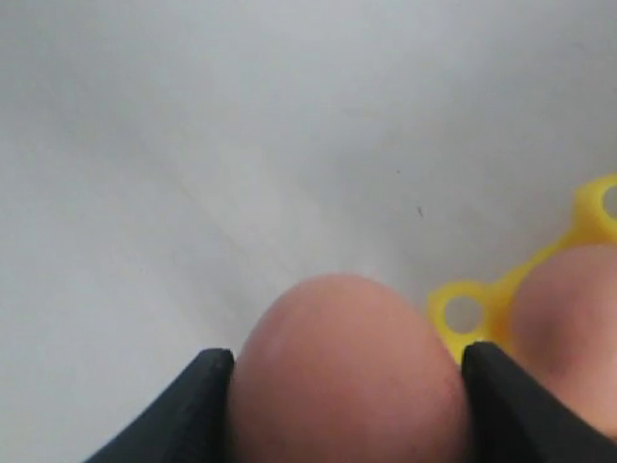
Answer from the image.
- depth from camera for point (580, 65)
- 21.9 cm.
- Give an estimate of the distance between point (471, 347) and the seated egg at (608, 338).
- 3.0 cm.
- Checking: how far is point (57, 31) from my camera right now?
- 28.7 cm.
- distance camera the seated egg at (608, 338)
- 12.0 cm.
